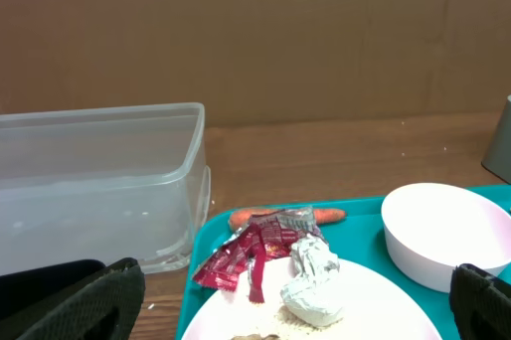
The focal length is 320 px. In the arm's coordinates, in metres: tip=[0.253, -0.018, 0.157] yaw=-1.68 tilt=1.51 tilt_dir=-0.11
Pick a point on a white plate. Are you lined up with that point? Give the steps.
White plate: at (384, 311)
Where the gripper would land if lowered straight down: below the image
Gap right in the image ≈ 0.070 m
Gap up in the image ≈ 0.098 m
Image right, in the arm's axes = (cos(yaw), sin(yaw)) = (cos(-1.68), sin(-1.68)) = (-0.109, -0.994)
Image up, in the arm's axes = (-sin(yaw), cos(yaw)) = (0.994, -0.109)
Move = gap right * image right + gap up * image up = 0.070 * (-0.109, -0.994) + 0.098 * (0.994, -0.109) = (0.090, -0.080) m
Target = tip + move = (0.253, -0.018) + (0.090, -0.080) = (0.343, -0.098) m
Length of the move = sqrt(0.090^2 + (-0.080)^2) = 0.120 m
Lined up (within 0.02 m)? 0.120 >= 0.02, so no
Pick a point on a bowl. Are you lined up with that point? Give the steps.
Bowl: at (448, 229)
Where the gripper would land if lowered straight down: below the image
Gap right in the image ≈ 0.158 m
Gap up in the image ≈ 0.192 m
Image right, in the arm's axes = (cos(yaw), sin(yaw)) = (cos(-1.68), sin(-1.68)) = (-0.109, -0.994)
Image up, in the arm's axes = (-sin(yaw), cos(yaw)) = (0.994, -0.109)
Move = gap right * image right + gap up * image up = 0.158 * (-0.109, -0.994) + 0.192 * (0.994, -0.109) = (0.174, -0.178) m
Target = tip + move = (0.253, -0.018) + (0.174, -0.178) = (0.427, -0.196) m
Length of the move = sqrt(0.174^2 + (-0.178)^2) = 0.249 m
Lined up (within 0.02 m)? 0.249 >= 0.02, so no
